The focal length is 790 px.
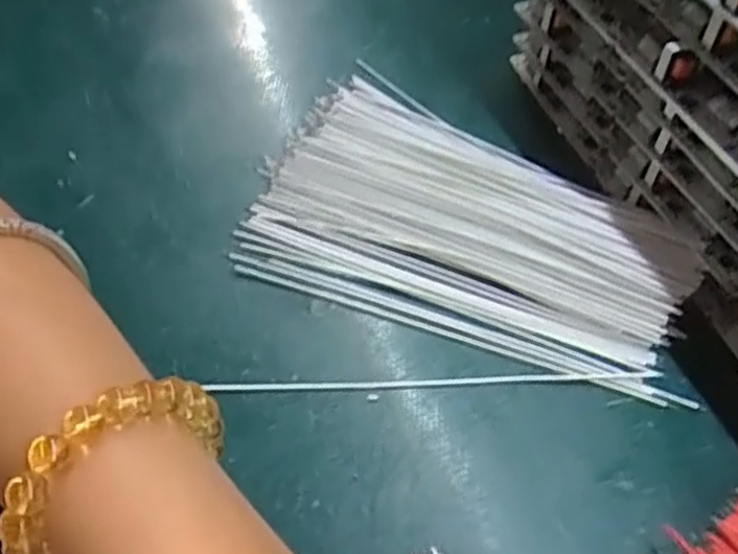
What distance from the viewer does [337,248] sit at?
0.27 meters

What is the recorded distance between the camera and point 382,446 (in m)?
0.23

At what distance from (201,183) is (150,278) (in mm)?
47

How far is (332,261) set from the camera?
0.869ft

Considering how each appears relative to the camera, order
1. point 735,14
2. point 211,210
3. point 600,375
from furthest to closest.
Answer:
1. point 211,210
2. point 600,375
3. point 735,14

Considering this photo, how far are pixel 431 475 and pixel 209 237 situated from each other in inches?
4.45

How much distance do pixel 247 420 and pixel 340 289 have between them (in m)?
0.06

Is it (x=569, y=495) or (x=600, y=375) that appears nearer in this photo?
(x=569, y=495)

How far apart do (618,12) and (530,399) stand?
0.13m

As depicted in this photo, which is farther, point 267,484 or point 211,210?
point 211,210

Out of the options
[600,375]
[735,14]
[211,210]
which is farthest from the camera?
[211,210]

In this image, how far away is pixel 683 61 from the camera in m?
0.23

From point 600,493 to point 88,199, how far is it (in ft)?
0.64

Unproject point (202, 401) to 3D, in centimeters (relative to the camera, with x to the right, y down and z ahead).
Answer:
(-3.9, 2.9, 18.5)

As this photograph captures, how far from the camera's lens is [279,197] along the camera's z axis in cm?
27.8

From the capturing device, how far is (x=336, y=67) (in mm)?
329

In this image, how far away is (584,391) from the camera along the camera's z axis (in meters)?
0.24

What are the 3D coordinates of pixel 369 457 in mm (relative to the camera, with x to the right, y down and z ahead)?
(0, 51, 224)

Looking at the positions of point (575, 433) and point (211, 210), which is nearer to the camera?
point (575, 433)

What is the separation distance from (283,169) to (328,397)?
0.09 meters

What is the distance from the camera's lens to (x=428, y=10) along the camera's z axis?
35.0 cm

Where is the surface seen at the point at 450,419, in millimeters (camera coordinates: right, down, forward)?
(24, 42, 233)

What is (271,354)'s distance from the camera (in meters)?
0.24
